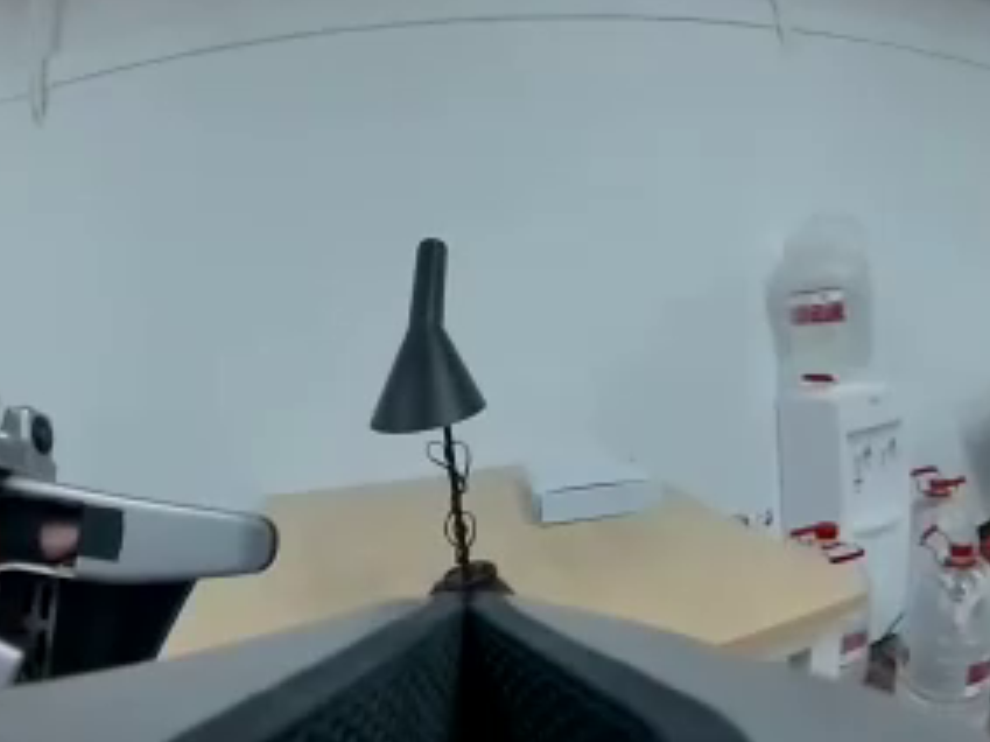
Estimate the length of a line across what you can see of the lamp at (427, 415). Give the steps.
Physical size ≈ 13.0 cm
Edge pixels: (372, 421), (480, 411)
Size in pixels = √((480 - 372)² + (421 - 411)²) = 108 px
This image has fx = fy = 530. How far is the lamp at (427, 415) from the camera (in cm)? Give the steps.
Distance = focal length × physical size / size in pixels = 530 × 13.0 / 108 = 63.8 cm
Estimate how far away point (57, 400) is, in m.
1.353
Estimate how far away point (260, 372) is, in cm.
143.5
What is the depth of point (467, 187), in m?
1.516
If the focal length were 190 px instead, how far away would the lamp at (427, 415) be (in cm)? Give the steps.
Distance = focal length × physical size / size in pixels = 190 × 13.0 / 108 = 22.9 cm
